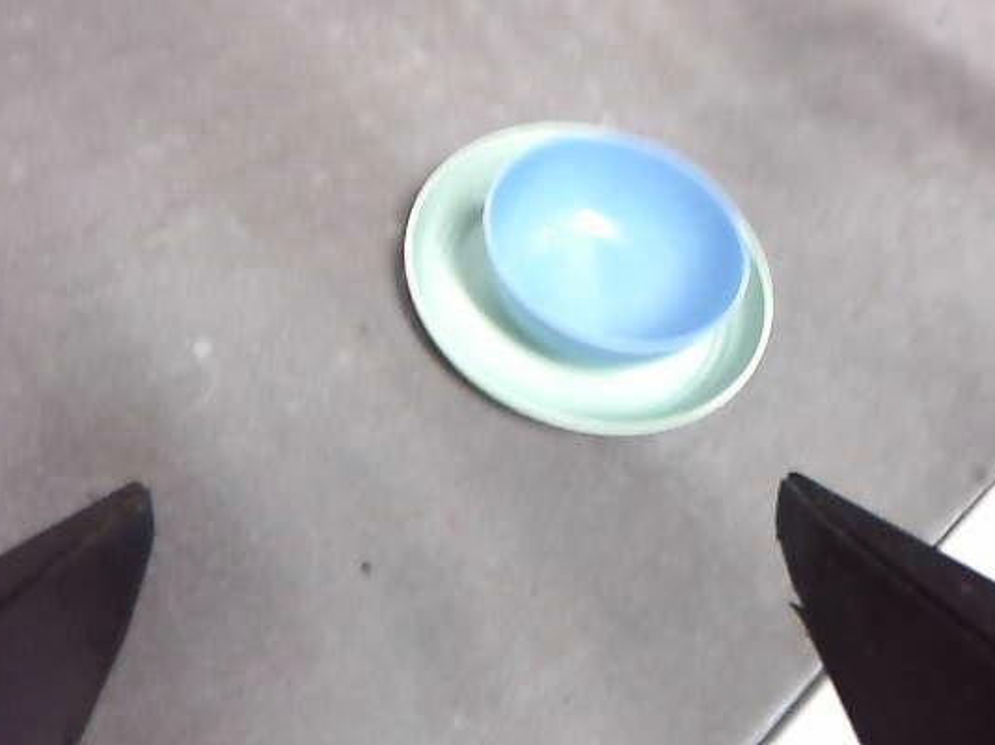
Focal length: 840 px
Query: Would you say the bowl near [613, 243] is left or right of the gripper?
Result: Right
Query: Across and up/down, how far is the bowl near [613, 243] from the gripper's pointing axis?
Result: 3.3 in right, 2.8 in down
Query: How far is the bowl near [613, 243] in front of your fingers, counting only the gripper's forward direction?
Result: 14.4 in
